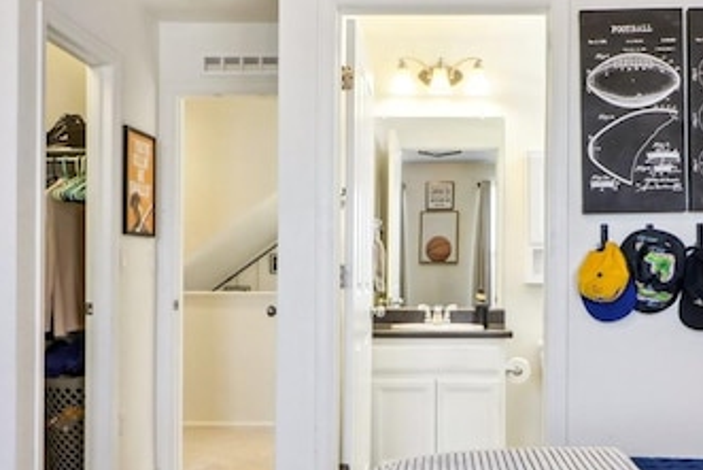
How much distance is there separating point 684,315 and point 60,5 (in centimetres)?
270

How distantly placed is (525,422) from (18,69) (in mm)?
2785

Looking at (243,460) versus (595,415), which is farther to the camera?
(243,460)

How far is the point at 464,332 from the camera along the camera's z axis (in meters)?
3.44

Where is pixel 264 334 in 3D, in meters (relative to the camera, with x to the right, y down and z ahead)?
(-0.61, 0.72, 5.41)

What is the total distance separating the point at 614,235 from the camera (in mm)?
2510

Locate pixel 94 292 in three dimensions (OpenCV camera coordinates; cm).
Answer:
(-118, 27, 364)

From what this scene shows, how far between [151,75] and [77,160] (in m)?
0.59

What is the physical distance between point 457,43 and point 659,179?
170 centimetres

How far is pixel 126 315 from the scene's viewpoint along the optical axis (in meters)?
3.84

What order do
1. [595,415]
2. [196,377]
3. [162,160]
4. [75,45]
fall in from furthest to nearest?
[196,377] → [162,160] → [75,45] → [595,415]

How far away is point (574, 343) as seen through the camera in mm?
2523

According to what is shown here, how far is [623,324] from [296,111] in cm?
139

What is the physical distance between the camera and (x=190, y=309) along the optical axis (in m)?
5.50

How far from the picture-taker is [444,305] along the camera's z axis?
393 centimetres

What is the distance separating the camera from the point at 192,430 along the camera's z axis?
5.30 metres

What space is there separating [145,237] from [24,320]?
1.16 meters

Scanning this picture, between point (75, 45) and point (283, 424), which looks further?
point (75, 45)

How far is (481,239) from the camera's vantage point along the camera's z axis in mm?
3906

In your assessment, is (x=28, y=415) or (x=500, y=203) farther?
(x=500, y=203)

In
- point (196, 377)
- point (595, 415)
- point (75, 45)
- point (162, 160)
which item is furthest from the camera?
point (196, 377)

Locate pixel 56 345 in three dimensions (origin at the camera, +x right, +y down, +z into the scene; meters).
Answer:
(-1.46, 0.56, 3.92)

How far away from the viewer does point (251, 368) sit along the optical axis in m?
5.40
